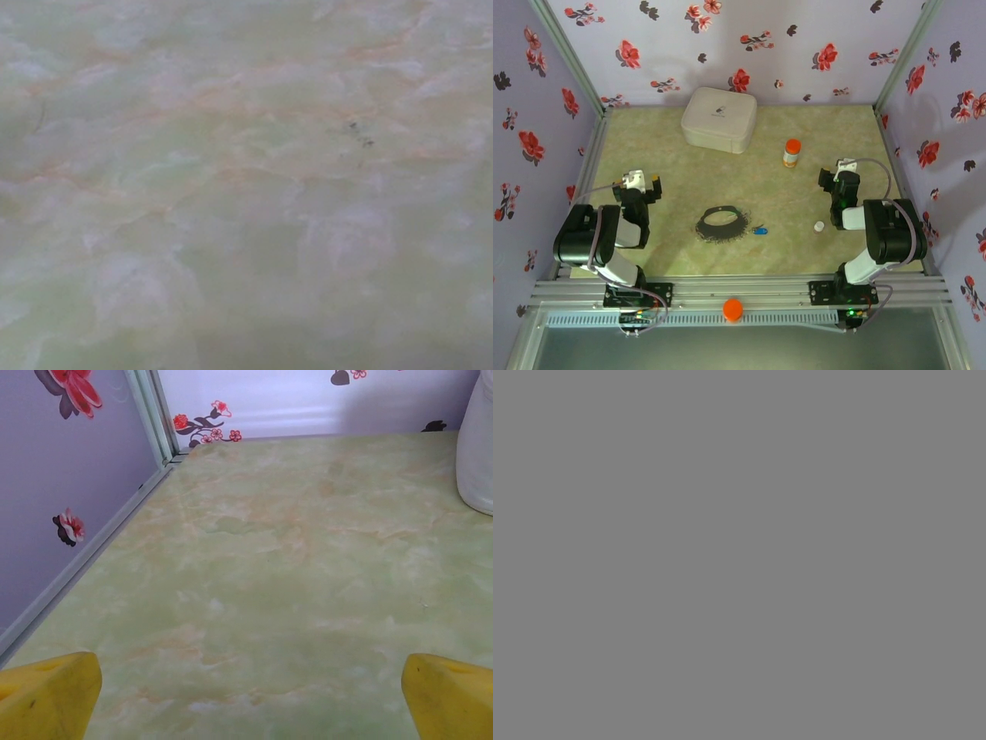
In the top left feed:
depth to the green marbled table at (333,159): 23 centimetres
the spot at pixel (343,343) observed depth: 17 centimetres
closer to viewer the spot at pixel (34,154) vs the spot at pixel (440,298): the spot at pixel (440,298)
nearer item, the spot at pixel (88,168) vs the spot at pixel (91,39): the spot at pixel (88,168)
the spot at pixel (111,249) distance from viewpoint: 21 centimetres
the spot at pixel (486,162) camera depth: 22 centimetres
